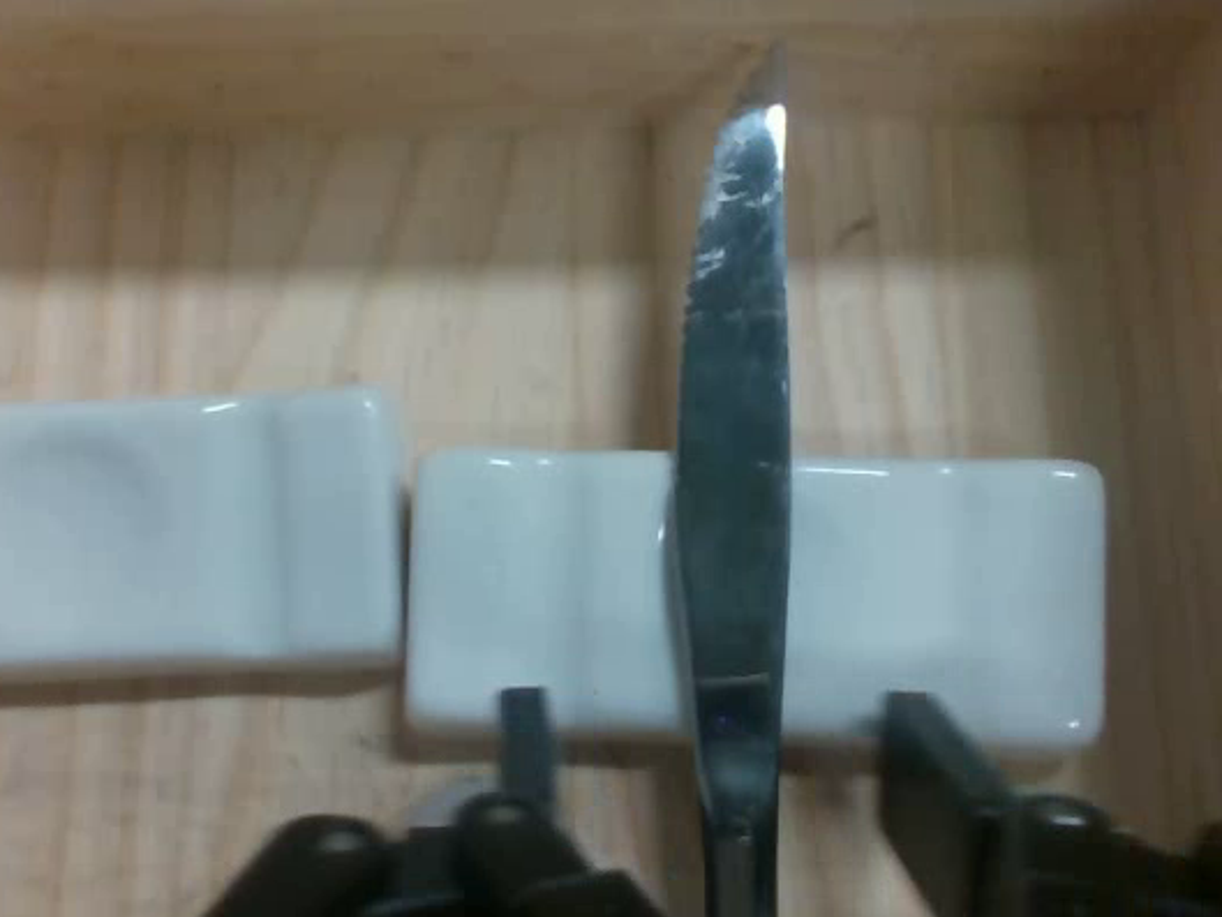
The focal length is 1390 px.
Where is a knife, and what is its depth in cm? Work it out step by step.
Pixel: (731, 416)
Edge pixels: (675, 519), (788, 519)
Apparent span = 788 - 675 = 113 px
Physical span ~ 1.7 cm
Depth = focal length * physical span / apparent span = 1390 * 1.7 / 113 = 20.9 cm
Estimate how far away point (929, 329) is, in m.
0.25
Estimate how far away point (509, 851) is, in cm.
12.5
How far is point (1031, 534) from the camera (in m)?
0.22
